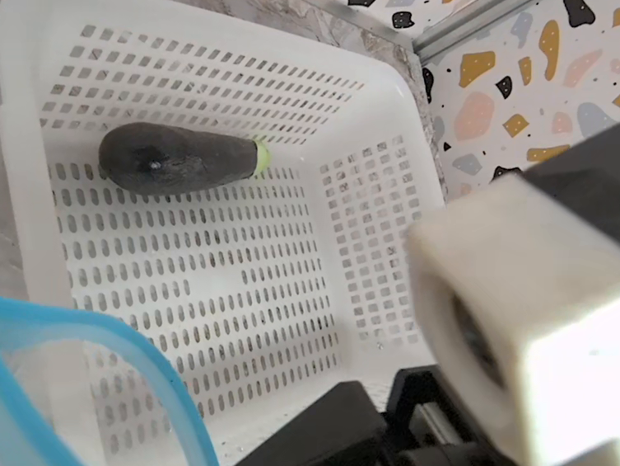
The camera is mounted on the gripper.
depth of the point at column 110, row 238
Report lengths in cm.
35.3cm
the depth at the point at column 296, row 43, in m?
0.379m
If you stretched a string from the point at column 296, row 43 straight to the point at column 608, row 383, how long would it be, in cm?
33.3cm
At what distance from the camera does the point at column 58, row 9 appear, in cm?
25.0cm
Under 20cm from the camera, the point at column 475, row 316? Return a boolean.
True
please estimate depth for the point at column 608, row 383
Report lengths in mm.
78mm
